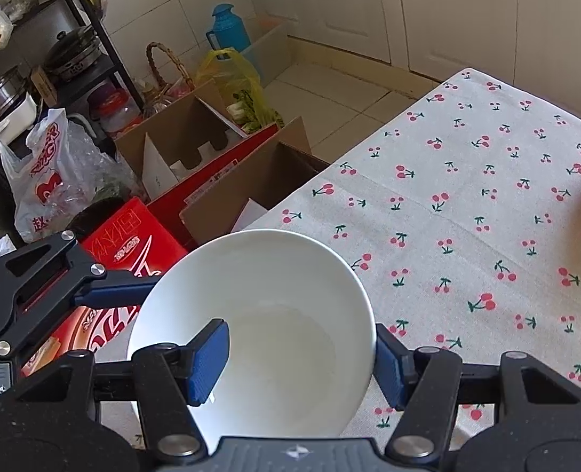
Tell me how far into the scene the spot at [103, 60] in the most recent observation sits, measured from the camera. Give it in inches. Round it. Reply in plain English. Around 46 in.
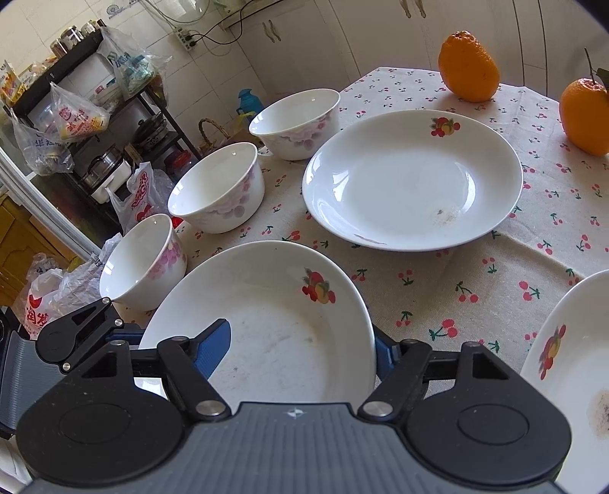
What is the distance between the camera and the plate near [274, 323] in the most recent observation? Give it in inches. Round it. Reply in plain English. Its depth is about 7 in.
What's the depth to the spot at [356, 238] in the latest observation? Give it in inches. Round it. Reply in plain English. Looks like 7 in.
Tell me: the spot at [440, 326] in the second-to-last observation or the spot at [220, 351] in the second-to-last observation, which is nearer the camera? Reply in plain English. The spot at [220, 351] in the second-to-last observation, by the look of it.
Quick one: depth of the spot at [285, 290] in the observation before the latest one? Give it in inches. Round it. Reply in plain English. Roughly 7 in.
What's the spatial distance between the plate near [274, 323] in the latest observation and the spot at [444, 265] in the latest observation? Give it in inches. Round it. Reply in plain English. 5 in or so.
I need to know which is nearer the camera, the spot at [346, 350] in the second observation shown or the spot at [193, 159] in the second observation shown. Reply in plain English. That would be the spot at [346, 350] in the second observation shown.
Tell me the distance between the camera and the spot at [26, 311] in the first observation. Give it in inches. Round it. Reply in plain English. Looks like 6 in.
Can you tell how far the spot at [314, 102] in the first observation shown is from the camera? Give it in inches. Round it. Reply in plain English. The camera is 55 in from the spot at [314, 102] in the first observation shown.
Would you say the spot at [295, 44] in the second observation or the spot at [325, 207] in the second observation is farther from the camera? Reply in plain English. The spot at [295, 44] in the second observation is farther.
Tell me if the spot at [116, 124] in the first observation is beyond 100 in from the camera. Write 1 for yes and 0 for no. 0
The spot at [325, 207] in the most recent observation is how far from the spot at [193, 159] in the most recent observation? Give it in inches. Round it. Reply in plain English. About 53 in.
